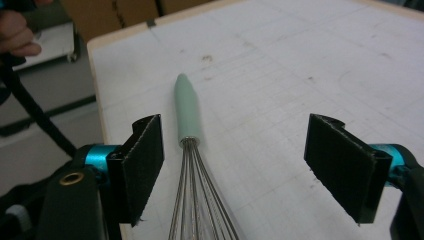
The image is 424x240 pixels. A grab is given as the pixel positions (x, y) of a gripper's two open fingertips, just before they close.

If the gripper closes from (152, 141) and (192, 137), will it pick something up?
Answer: No

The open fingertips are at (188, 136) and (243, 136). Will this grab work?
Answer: No

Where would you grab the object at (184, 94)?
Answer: [[168, 117], [208, 110]]

